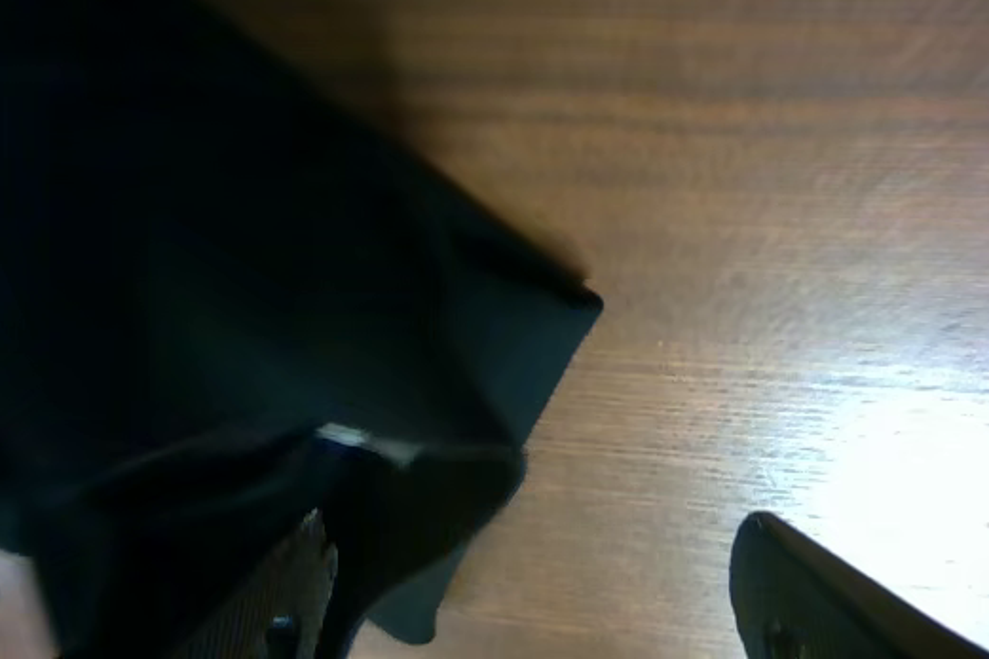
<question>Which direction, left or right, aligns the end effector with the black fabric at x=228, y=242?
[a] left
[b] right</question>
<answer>a</answer>
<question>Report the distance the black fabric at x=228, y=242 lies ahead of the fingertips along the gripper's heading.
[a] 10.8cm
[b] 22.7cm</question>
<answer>a</answer>
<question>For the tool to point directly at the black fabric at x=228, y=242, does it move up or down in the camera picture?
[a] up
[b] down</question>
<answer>a</answer>
